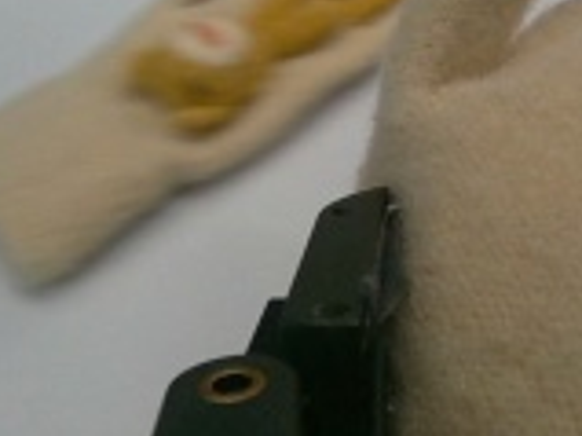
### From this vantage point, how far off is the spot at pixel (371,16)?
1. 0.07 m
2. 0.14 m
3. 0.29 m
3. 0.29 m

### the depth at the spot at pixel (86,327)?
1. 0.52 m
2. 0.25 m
2. 0.25 m

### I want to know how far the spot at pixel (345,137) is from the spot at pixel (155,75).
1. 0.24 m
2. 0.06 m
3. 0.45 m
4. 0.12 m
2. 0.06 m

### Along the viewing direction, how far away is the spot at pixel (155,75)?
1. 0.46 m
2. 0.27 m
2. 0.27 m

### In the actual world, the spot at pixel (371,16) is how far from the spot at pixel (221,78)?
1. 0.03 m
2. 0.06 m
2. 0.06 m

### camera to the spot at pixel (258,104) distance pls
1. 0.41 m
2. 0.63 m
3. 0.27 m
3. 0.27 m

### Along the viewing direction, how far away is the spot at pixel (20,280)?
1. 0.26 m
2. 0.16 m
1. 0.26 m

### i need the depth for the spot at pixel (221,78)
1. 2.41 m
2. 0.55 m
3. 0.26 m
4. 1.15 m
3. 0.26 m

